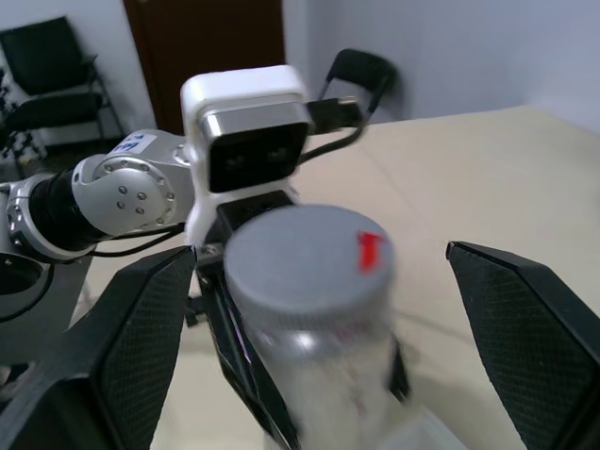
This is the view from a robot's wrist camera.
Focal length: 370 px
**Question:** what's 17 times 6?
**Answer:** 102

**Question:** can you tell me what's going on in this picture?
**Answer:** a robot arm with a camera and gripper is at a pale table next to a clear container with a grey lid, seen from between two dark gripper fingers, with black chairs and a brown door behind.

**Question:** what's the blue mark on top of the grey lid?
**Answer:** the mark is red, not blue

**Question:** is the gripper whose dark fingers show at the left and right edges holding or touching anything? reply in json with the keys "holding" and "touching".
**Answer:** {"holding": null, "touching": null}

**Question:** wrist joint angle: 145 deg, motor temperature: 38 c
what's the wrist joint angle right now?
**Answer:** 145 degrees

**Question:** Please compute the straight-line distance between the spot at pixel (95, 198) and the lid located at (300, 263). Use meters.
**Answer:** 0.191 m

**Question:** With the lid located at (300, 263) as zero, what's the depth of the spot at pixel (54, 183) (meters)?
**Answer:** 0.151 m

**Question:** Please tell me the depth of the spot at pixel (171, 358) as seen from the camera. Use meters.
**Answer:** 0.081 m

